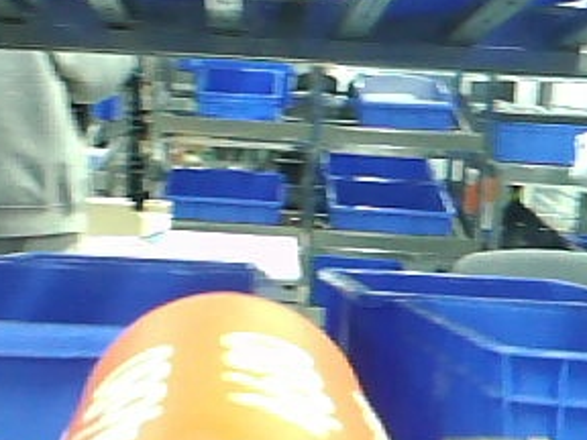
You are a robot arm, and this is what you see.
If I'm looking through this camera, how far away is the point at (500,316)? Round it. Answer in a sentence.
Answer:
From where the picture was taken, the point at (500,316) is about 97 cm away.
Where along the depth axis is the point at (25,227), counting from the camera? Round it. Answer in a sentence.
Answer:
The camera sees the point at (25,227) at a depth of 173 cm.
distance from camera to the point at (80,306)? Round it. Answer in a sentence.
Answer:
The distance between the lens and the point at (80,306) is 95 cm.
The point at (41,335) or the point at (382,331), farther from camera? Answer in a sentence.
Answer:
Ranking the point at (41,335) and the point at (382,331) by depth, the farther comes out as the point at (382,331).
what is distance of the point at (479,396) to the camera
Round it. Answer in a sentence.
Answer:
The camera sees the point at (479,396) at a depth of 63 cm.
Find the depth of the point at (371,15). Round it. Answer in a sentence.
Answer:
The camera's distance to the point at (371,15) comes out to 106 cm.
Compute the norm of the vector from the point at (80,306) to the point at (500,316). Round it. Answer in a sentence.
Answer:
The point at (500,316) lies at a distance from the point at (80,306) of about 40 cm.
